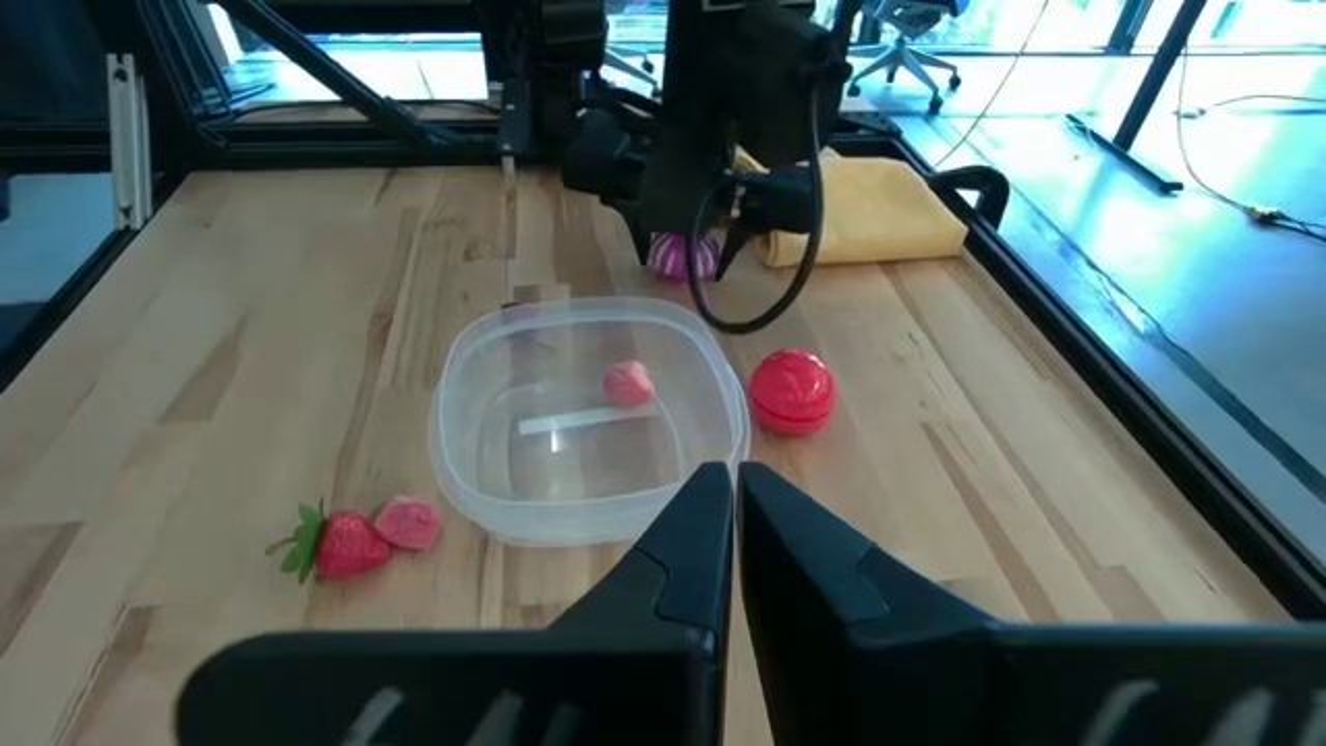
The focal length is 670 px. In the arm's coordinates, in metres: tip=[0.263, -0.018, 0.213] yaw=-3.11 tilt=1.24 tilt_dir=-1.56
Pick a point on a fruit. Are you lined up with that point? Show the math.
Fruit: at (407, 521)
Where the gripper would land if lowered vertically: below the image
Gap right in the image ≈ -0.142 m
Gap up in the image ≈ 0.153 m
Image right, in the arm's axes = (cos(yaw), sin(yaw)) = (cos(-3.11), sin(-3.11)) = (-1.000, -0.032)
Image up, in the arm's axes = (-sin(yaw), cos(yaw)) = (0.032, -1.000)
Move = gap right × image right + gap up × image up = -0.142 × (-1.000, -0.032) + 0.153 × (0.032, -1.000) = (0.147, -0.148) m
Target = tip + move = (0.263, -0.018) + (0.147, -0.148) = (0.410, -0.166) m
Distance to move = √(0.147² + (-0.148)²) = 0.209 m
Lined up (within 0.02 m)? 0.209 ≥ 0.02, so no
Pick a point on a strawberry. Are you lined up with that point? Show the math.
Strawberry: at (334, 541)
Where the gripper would land if lowered vertically: below the image
Gap right in the image ≈ -0.171 m
Gap up in the image ≈ 0.132 m
Image right, in the arm's axes = (cos(yaw), sin(yaw)) = (cos(-3.11), sin(-3.11)) = (-1.000, -0.032)
Image up, in the arm's axes = (-sin(yaw), cos(yaw)) = (0.032, -1.000)
Move = gap right × image right + gap up × image up = -0.171 × (-1.000, -0.032) + 0.132 × (0.032, -1.000) = (0.175, -0.127) m
Target = tip + move = (0.263, -0.018) + (0.175, -0.127) = (0.438, -0.145) m
Distance to move = √(0.175² + (-0.127)²) = 0.216 m
Lined up (within 0.02 m)? 0.216 ≥ 0.02, so no
